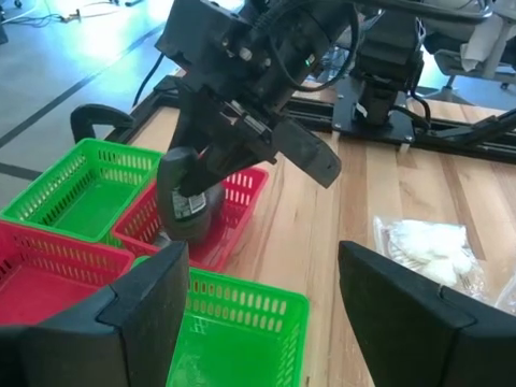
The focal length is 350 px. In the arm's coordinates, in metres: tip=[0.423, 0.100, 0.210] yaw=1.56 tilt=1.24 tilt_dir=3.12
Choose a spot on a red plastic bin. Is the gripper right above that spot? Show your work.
Red plastic bin: pixel (23, 272)
Going straight down, the gripper lands: below the image
Error right in the image ≈ -0.227 m
Error up in the image ≈ 0.153 m
Image right, in the arm's axes = (cos(yaw), sin(yaw)) = (cos(1.56), sin(1.56)) = (0.011, 1.000)
Image up, in the arm's axes = (-sin(yaw), cos(yaw)) = (-1.000, 0.011)
Move = error right × image right + error up × image up = -0.227 × (0.011, 1.000) + 0.153 × (-1.000, 0.011) = (-0.155, -0.225) m
Target = tip + move = (0.423, 0.100) + (-0.155, -0.225) = (0.268, -0.125) m
Length of the move = √((-0.155)² + (-0.225)²) = 0.273 m
Lined up (within 0.02 m)? 0.273 ≥ 0.02, so no
